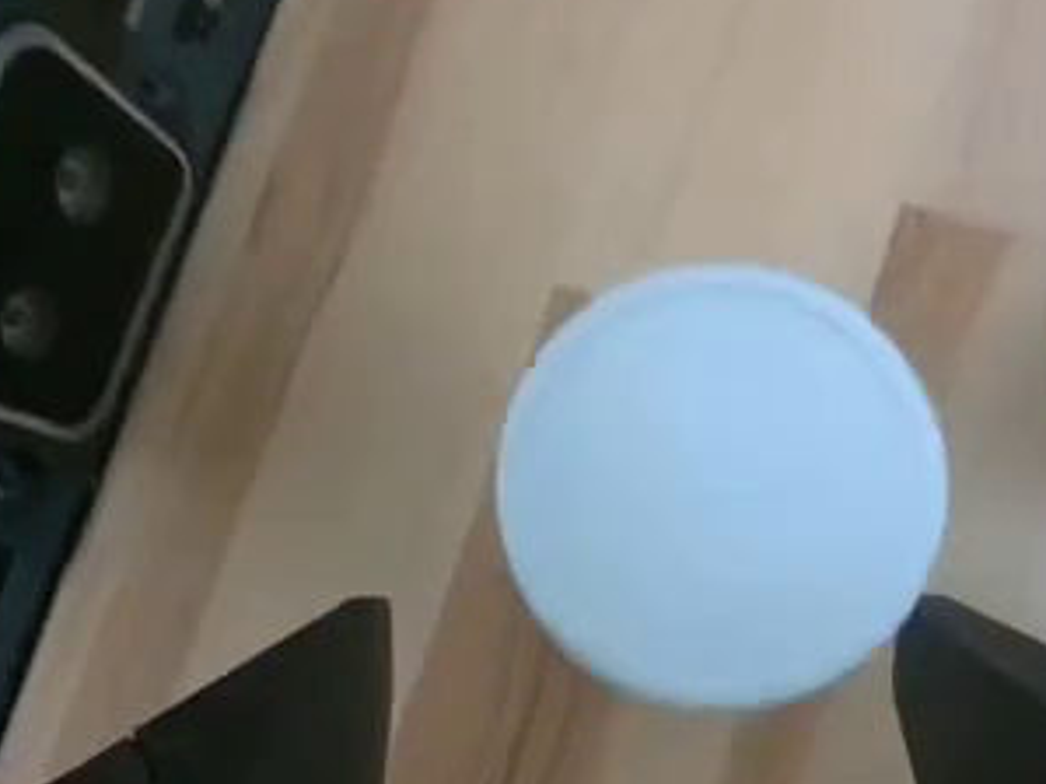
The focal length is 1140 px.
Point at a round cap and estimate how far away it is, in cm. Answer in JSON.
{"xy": [725, 453], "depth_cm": 8.9}
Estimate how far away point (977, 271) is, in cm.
15.8
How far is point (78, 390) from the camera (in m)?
0.148
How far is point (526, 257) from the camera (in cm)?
16.4
